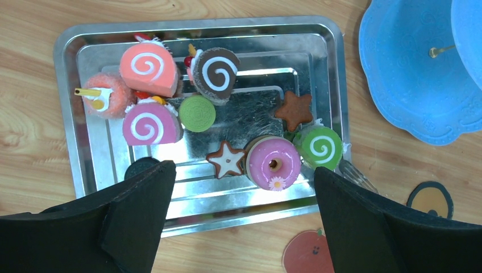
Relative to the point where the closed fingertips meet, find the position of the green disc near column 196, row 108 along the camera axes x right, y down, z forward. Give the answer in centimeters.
-5.9, -5.6, 15.0

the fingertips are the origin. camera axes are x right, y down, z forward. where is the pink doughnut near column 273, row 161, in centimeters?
3.7, 1.1, 16.6

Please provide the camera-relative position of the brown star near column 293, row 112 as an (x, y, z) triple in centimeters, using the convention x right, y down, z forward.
6.1, -3.4, 31.0

